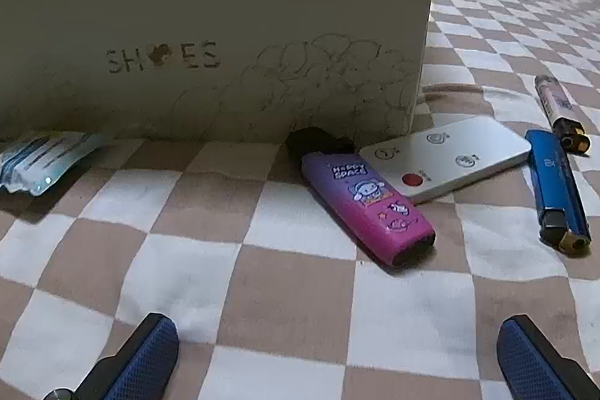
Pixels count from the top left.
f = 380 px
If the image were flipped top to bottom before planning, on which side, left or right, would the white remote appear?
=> right
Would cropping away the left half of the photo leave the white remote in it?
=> yes
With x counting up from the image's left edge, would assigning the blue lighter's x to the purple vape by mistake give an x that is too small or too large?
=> too large
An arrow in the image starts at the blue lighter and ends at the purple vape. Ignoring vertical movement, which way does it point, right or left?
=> left
